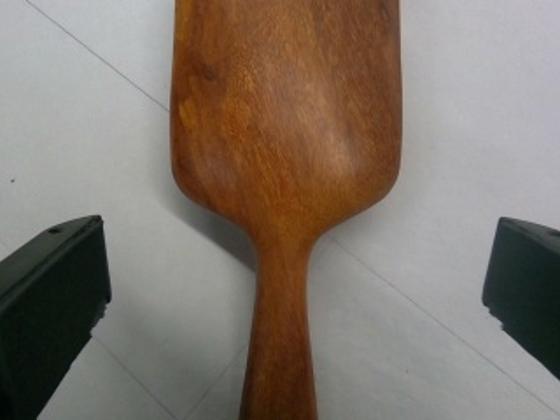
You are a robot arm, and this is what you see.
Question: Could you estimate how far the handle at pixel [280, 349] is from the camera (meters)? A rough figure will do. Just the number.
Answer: 0.10

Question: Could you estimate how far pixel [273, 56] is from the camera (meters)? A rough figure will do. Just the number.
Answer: 0.13

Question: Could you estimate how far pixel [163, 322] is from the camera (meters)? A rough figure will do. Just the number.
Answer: 0.15

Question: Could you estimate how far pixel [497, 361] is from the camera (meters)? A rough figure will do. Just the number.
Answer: 0.15

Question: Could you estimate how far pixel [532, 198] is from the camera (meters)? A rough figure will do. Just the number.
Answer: 0.16

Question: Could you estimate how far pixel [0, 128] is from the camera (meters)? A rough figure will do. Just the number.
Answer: 0.17

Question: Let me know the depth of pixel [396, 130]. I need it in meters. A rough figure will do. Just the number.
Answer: 0.12

